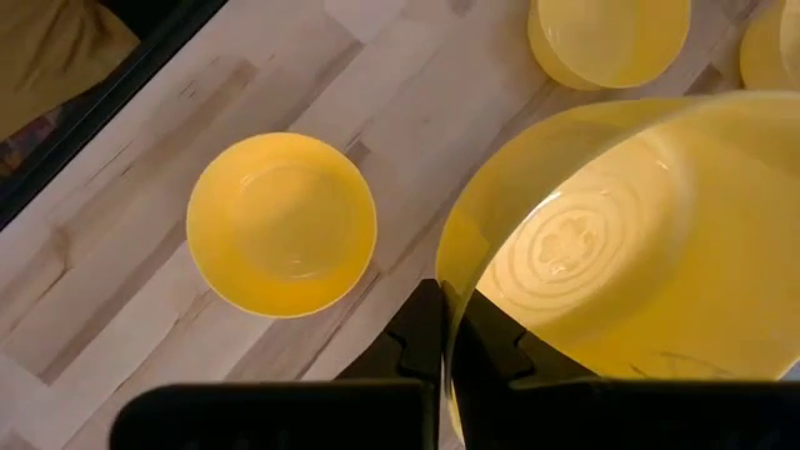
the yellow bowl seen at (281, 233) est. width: 0.118 m.
